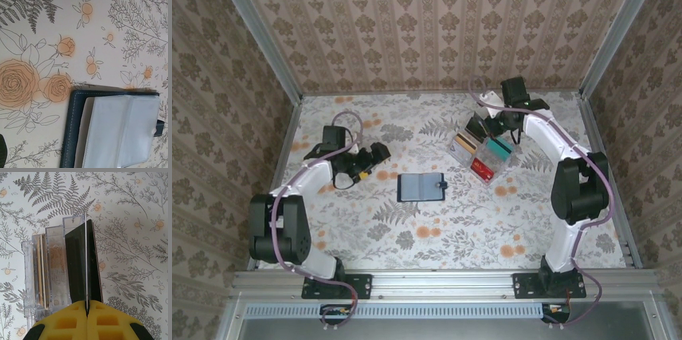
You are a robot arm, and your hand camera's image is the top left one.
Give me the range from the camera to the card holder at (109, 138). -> Roughly 228 millimetres
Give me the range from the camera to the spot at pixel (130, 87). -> Roughly 251 millimetres
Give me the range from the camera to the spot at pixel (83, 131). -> Roughly 201 millimetres
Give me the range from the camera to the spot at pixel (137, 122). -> Roughly 256 millimetres
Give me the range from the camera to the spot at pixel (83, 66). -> Roughly 200 millimetres
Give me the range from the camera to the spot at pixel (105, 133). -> Roughly 222 millimetres
